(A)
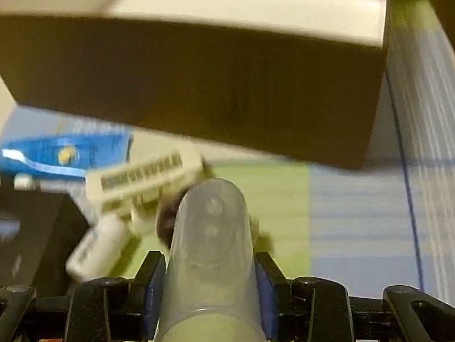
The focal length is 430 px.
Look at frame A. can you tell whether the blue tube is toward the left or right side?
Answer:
left
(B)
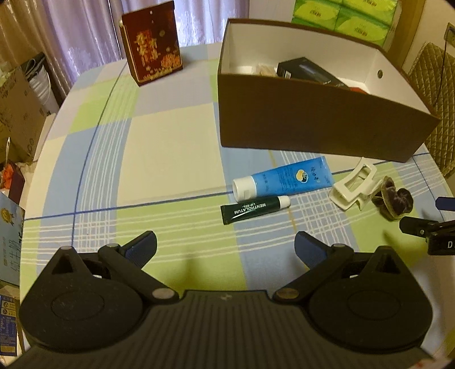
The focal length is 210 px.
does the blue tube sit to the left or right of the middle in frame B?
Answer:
right
